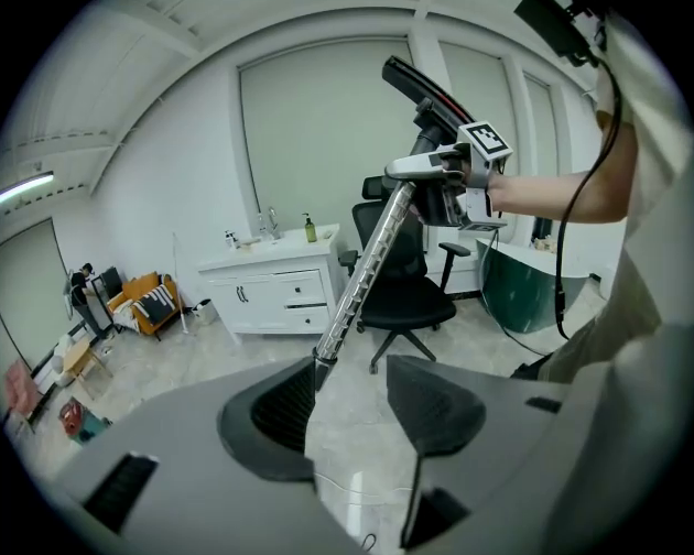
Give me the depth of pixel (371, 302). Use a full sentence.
Looking through the camera, pixel (371, 302) is about 0.920 meters away.

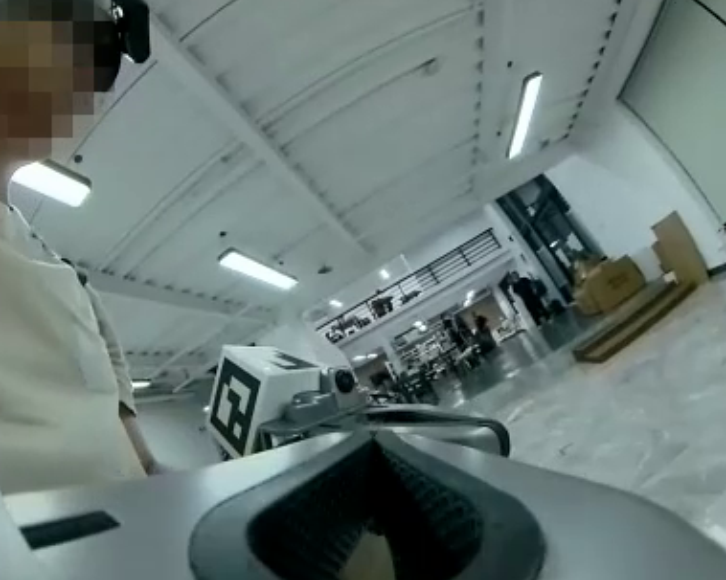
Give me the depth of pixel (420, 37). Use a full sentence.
Looking through the camera, pixel (420, 37) is about 1.597 meters away.

